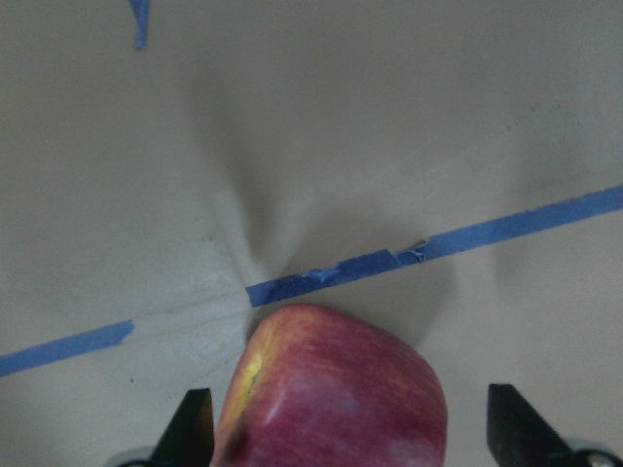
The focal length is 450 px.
(1) In which direction and by how much should the end effector translate sideways to align with the apple at pixel (329,391)? A rough figure will do. Tell me briefly.
Solution: That's 7 mm left.
